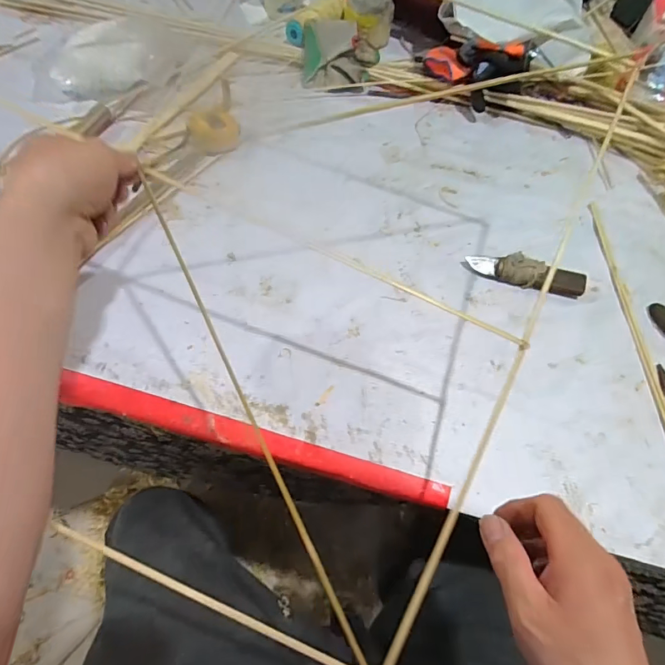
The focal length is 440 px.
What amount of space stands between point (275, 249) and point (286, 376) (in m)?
0.19

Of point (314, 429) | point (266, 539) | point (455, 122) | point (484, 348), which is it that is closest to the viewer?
point (314, 429)

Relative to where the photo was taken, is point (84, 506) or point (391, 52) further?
point (84, 506)

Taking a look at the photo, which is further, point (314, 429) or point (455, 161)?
point (455, 161)

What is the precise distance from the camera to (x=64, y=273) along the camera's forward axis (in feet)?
0.91

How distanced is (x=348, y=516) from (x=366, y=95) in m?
0.95

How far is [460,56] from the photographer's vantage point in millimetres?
746

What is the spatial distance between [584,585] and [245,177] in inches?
23.58

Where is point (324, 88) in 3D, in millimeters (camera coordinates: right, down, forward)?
(-14, -432, 772)

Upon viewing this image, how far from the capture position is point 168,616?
0.48m

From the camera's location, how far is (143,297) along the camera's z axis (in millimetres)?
518

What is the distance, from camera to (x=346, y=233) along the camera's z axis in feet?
1.95

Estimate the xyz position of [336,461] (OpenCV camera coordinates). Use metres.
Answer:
(0.004, 0.128, 0.432)

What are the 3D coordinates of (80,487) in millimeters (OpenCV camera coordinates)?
(-630, 389, 1090)

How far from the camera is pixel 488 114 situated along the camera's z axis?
0.77 metres

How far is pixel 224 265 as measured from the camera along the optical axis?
1.819 ft

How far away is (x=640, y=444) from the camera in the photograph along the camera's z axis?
466 millimetres

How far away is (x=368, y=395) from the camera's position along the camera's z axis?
1.547 feet

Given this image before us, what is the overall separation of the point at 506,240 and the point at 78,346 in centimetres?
55.5

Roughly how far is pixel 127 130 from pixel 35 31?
1.251ft

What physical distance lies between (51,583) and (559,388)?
1.14 m

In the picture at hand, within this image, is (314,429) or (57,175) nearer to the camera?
(57,175)

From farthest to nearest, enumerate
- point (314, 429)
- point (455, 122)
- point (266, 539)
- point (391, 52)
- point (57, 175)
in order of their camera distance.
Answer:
point (266, 539) > point (391, 52) > point (455, 122) > point (314, 429) > point (57, 175)
